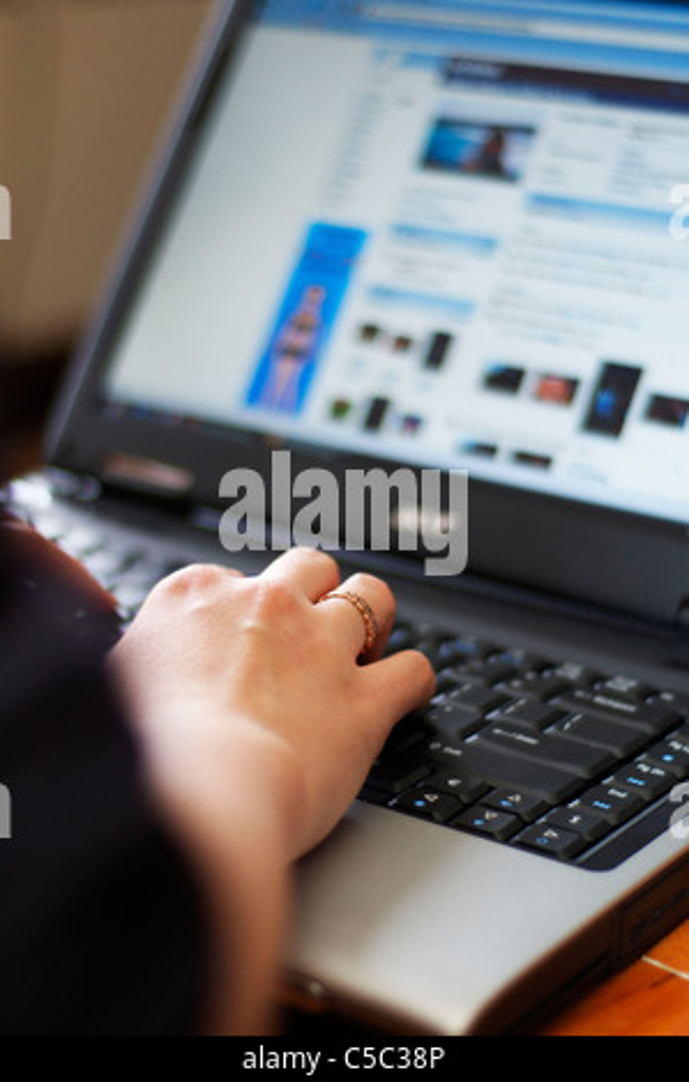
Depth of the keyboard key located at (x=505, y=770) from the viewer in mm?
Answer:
508 mm.
